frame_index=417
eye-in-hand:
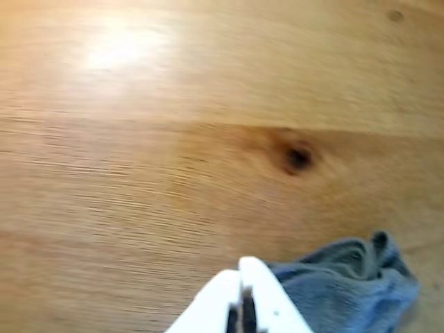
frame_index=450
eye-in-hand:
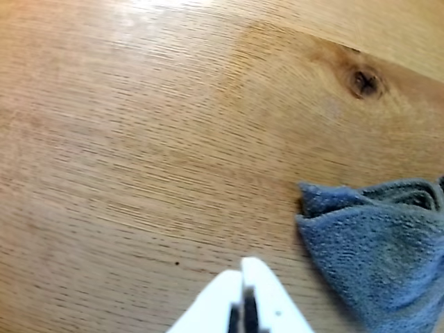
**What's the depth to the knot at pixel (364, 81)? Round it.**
14 cm

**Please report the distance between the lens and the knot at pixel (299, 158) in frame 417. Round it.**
17 cm

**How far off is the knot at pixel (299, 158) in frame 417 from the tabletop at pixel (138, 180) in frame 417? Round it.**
9 cm

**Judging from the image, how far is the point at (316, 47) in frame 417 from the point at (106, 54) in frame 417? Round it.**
13 cm

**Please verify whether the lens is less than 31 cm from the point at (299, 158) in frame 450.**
yes

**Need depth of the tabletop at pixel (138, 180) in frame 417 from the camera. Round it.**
16 cm

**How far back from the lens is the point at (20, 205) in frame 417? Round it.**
16 cm

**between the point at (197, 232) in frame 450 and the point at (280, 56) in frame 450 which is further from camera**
the point at (280, 56) in frame 450

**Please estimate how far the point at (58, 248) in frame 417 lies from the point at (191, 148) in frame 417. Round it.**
9 cm

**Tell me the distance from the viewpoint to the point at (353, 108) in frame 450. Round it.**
14 cm

